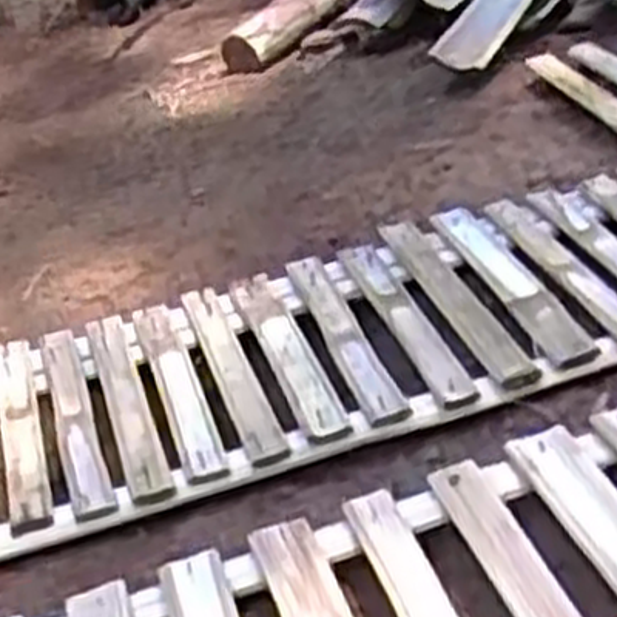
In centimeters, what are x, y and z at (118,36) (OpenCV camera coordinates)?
(-27.0, -38.5, 170.6)

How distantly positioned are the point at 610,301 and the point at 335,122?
1.475ft

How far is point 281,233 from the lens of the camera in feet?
3.458

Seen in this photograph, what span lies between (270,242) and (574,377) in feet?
1.117

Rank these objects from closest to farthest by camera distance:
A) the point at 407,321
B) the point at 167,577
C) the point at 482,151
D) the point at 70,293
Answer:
the point at 167,577
the point at 407,321
the point at 70,293
the point at 482,151

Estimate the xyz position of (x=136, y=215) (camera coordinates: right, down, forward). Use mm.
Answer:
(-156, -85, 1114)

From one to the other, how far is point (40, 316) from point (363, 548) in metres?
0.402

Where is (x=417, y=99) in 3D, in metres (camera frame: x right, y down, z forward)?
(0.108, -0.208, 1.214)

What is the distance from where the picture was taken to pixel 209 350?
2.887 ft

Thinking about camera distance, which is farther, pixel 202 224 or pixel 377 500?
pixel 202 224

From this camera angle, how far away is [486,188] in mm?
1031

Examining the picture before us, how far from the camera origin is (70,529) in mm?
741

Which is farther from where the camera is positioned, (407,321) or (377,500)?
(407,321)

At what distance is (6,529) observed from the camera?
735 millimetres

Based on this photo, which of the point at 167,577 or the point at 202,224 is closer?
the point at 167,577

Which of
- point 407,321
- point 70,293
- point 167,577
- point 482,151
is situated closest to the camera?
point 167,577

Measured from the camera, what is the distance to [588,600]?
27.15 inches

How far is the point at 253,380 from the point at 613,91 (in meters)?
0.456

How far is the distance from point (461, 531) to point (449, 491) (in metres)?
0.022

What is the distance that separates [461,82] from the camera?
3.957ft

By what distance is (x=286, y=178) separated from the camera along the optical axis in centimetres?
112.0

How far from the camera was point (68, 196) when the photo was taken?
119.5 centimetres

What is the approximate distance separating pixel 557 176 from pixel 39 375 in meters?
0.450
